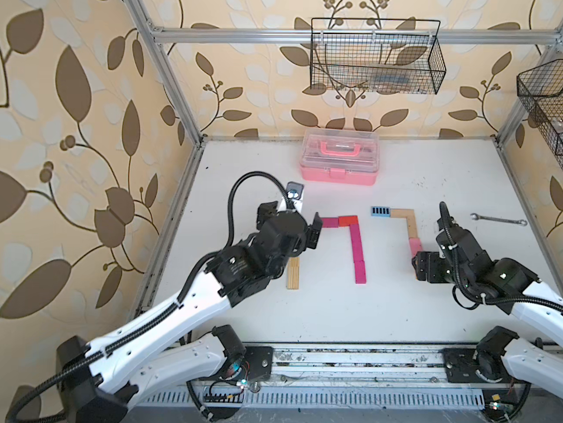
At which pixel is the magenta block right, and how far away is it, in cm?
(357, 252), 92.9 cm
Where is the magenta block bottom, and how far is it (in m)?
(360, 274), 0.889 m
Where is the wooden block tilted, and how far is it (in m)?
(293, 268), 0.898 m
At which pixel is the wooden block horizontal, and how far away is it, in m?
(408, 213), 1.020 m
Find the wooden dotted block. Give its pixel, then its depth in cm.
(413, 230), 98.0 cm
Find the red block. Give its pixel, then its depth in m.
(345, 221), 0.993 m
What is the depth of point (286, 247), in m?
0.54
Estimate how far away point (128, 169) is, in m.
0.87
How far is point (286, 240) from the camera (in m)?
0.53
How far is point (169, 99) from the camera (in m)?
1.09
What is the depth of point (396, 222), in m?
1.01
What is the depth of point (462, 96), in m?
1.12
